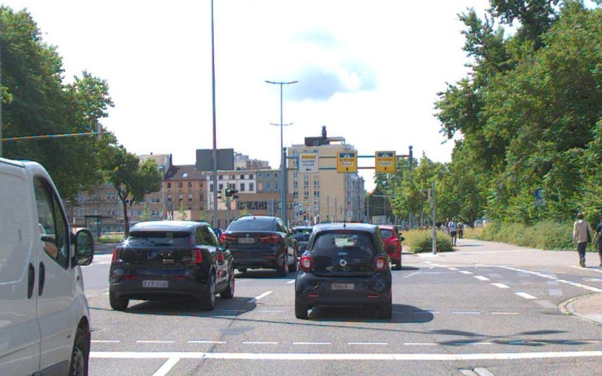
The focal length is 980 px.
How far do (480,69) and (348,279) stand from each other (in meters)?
62.6

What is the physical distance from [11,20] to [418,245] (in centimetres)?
3688

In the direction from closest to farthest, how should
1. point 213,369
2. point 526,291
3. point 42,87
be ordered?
point 213,369 < point 526,291 < point 42,87

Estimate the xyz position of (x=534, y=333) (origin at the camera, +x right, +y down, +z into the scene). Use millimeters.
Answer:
(3363, 2004, 13973)

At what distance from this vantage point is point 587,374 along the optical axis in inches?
388

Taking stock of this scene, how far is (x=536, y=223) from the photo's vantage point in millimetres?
53369

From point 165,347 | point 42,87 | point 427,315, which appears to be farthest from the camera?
point 42,87

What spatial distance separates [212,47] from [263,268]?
19696mm

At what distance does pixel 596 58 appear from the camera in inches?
1981

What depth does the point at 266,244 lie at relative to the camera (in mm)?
27669

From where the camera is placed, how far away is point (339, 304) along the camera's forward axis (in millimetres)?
15862

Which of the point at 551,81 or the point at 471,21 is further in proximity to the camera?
the point at 471,21

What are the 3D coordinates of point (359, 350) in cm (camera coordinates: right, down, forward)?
(73, 192, 1215)

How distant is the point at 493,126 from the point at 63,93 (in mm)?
35225

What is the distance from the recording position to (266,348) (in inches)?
485

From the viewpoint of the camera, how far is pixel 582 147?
2221 inches

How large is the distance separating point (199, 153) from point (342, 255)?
3045 cm

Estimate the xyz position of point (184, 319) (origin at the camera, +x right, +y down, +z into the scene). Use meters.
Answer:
(-1.94, 2.08, 16.36)

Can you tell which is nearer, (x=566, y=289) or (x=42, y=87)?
(x=566, y=289)

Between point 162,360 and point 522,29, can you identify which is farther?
point 522,29

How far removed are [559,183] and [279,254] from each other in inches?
1000

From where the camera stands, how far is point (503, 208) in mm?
67244

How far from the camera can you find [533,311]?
58.9ft
